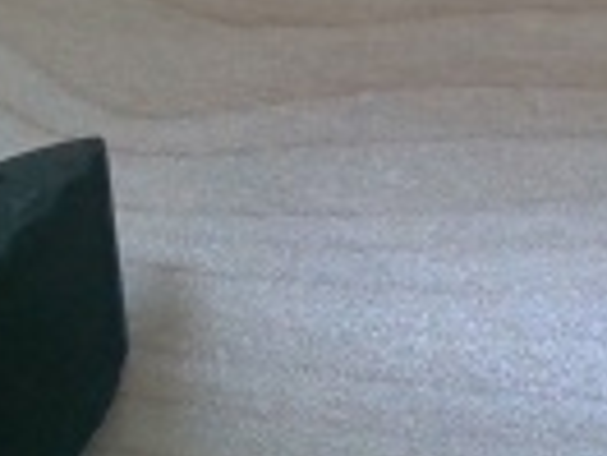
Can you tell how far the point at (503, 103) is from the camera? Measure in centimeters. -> 11.4 centimeters
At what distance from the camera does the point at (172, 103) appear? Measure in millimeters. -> 119 millimeters
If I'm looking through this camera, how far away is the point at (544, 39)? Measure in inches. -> 4.6 inches
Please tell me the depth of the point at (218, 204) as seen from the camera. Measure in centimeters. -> 11.4 centimeters
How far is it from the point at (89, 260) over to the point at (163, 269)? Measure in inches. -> 1.0 inches
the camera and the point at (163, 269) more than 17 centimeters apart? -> no
